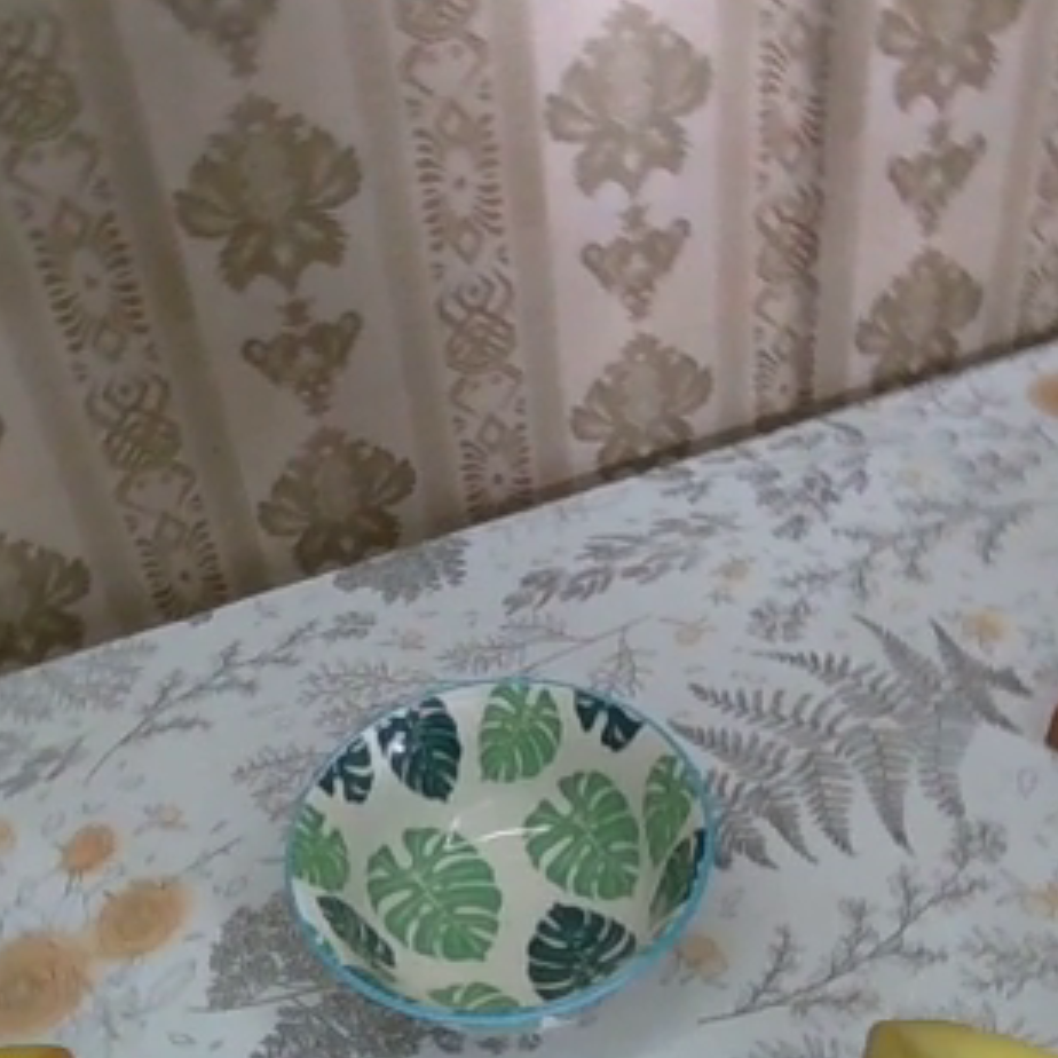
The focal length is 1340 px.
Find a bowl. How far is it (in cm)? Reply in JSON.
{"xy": [496, 850], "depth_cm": 43.5}
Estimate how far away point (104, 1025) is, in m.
0.417
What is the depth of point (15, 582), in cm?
54.2
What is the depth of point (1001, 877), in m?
0.416
